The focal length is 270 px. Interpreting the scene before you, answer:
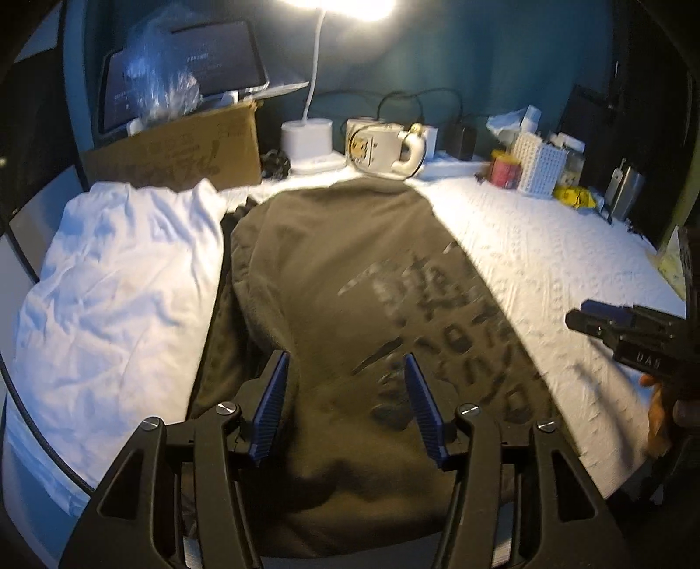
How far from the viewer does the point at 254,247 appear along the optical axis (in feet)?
0.676

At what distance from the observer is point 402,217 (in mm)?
275

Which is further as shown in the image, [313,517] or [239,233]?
[239,233]

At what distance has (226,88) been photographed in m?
0.254

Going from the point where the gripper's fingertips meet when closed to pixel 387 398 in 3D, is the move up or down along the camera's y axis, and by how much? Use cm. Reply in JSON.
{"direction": "down", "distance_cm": 3.0}

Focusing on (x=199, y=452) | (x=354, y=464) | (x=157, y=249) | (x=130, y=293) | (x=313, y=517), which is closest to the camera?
(x=199, y=452)

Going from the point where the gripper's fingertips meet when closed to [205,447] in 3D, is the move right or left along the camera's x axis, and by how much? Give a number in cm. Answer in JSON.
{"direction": "left", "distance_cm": 4.2}

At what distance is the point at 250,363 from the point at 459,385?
14.1 cm

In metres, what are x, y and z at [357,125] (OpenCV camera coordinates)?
(0.009, -0.255, 0.362)

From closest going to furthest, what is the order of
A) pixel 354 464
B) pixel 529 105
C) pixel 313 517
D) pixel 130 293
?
pixel 313 517 → pixel 354 464 → pixel 130 293 → pixel 529 105

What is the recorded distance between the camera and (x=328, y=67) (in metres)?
0.332

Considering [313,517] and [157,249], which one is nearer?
[313,517]

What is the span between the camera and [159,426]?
0.208 ft

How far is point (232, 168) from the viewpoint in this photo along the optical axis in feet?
1.059

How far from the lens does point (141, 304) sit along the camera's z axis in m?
0.170

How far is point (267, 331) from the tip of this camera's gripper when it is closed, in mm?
55

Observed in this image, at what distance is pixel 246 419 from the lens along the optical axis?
74 millimetres

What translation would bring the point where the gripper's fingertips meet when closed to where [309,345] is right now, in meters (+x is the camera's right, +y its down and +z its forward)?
(-0.027, 0.001, 0.038)

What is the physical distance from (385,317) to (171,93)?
1.189ft

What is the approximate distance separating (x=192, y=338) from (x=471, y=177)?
49.4 cm

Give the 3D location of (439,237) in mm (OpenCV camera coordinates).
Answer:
(88, -52, 253)

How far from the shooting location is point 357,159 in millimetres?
395

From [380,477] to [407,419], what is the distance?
38 mm

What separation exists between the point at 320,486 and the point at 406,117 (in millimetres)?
513

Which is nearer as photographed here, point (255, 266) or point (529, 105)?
point (255, 266)

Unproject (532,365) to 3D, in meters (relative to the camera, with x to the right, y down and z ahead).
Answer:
(0.139, 0.058, 0.164)

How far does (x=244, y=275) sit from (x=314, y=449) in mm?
129
